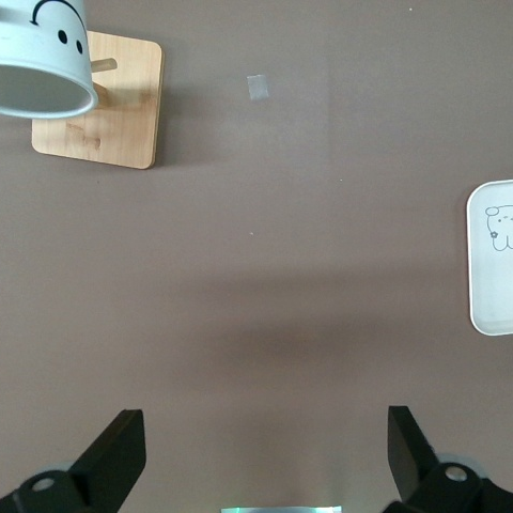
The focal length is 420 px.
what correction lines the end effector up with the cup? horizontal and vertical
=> Adjust 0.163 m left and 0.179 m up.
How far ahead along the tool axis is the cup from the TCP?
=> Roughly 0.111 m.
